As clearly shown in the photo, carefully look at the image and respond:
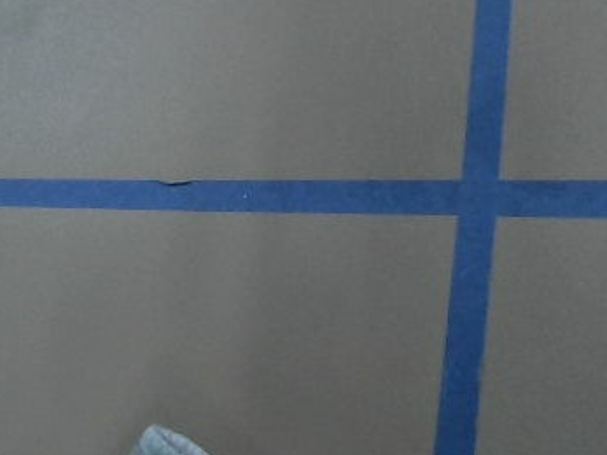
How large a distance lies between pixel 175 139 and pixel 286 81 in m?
0.040

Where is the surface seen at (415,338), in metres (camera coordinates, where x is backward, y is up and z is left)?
(-0.208, -0.029, -0.029)

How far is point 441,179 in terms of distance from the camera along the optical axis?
0.220 metres

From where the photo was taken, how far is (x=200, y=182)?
249 mm

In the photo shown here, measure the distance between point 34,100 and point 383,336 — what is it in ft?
0.516

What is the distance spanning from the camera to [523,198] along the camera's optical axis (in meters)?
0.209

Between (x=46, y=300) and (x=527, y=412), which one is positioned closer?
(x=527, y=412)

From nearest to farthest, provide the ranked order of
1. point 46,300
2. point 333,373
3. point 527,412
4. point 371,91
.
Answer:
point 527,412
point 333,373
point 371,91
point 46,300

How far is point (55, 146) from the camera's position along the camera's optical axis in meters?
0.277

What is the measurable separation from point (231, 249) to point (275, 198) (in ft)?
0.065

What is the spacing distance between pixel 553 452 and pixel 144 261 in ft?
0.429

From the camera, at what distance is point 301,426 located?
212mm

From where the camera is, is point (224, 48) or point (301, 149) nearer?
point (301, 149)

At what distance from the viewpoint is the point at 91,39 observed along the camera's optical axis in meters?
0.286

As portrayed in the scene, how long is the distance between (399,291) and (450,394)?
0.100 ft

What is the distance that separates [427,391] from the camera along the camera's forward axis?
20.3cm

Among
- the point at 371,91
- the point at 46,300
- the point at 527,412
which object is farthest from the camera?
the point at 46,300

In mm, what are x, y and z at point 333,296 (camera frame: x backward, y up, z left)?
(-221, -19, -8)

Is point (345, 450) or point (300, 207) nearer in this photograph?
point (345, 450)

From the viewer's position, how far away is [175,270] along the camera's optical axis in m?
0.243

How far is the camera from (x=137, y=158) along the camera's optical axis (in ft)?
0.859

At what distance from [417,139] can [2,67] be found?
163 mm

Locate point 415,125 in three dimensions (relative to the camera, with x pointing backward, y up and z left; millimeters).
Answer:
(-228, 29, -32)
